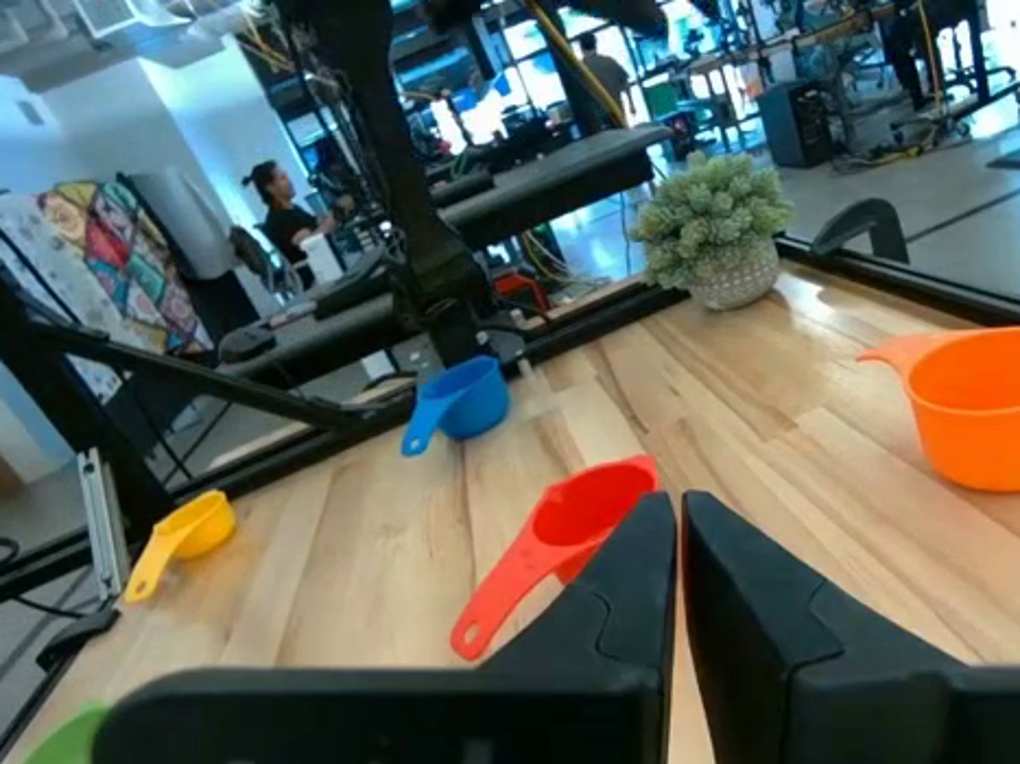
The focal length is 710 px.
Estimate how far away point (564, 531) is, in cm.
40.7
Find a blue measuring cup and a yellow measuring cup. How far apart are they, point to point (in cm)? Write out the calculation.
Blue measuring cup: at (461, 400), depth ≈ 62.8 cm
Yellow measuring cup: at (195, 531), depth ≈ 63.2 cm
Difference in the image plane ≈ 26.9 cm
Depth difference = 63.2 - 62.8 = 0.4 cm
Distance = √(difference in the image plane² + depth difference²) = √(26.9² + 0.4²) = 26.9 cm
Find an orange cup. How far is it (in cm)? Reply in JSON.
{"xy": [1001, 383], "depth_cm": 37.8}
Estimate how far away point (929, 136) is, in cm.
441.9
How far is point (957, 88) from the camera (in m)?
4.75
